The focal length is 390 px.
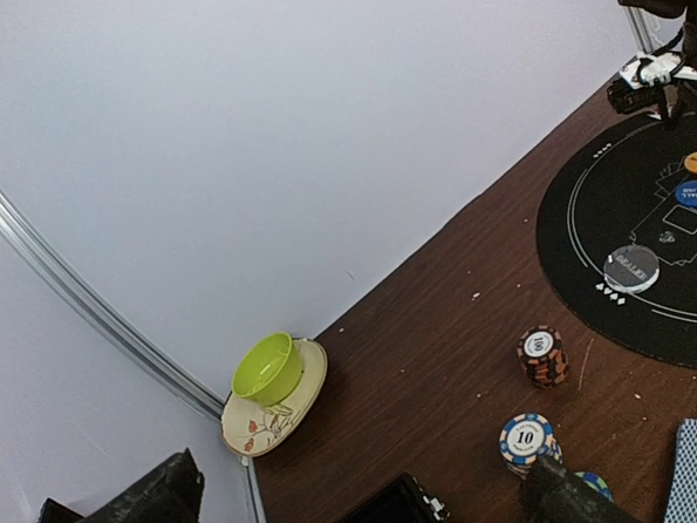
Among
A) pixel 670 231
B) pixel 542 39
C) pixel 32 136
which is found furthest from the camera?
pixel 542 39

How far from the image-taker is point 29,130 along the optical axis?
0.41m

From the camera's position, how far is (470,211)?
0.61m

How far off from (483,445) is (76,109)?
0.62 m

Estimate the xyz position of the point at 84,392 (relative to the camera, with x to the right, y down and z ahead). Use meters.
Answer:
(-0.315, 0.151, 0.380)

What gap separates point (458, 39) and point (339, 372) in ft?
1.77

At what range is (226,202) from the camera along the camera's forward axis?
527 millimetres

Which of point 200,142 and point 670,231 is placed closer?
point 670,231

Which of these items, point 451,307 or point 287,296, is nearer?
point 451,307

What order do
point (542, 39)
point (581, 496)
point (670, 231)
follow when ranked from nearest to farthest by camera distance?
point (581, 496)
point (670, 231)
point (542, 39)

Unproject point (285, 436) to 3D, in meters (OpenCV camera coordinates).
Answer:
(-0.078, 0.213, 0.444)

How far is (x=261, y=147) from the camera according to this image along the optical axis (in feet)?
1.70

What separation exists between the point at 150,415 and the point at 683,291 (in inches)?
25.05

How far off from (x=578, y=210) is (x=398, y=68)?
1.067ft

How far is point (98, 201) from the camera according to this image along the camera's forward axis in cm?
46.9

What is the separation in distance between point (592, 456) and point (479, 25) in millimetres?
626

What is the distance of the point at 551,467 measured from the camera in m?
0.08

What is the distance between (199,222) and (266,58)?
24.5cm

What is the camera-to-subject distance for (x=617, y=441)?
0.761ft

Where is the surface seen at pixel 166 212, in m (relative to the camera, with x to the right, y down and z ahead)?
(-0.251, -0.069, 0.505)

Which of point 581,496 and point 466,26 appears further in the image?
point 466,26

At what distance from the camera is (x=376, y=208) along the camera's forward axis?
0.59 meters

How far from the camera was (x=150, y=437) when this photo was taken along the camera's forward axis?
0.43 meters
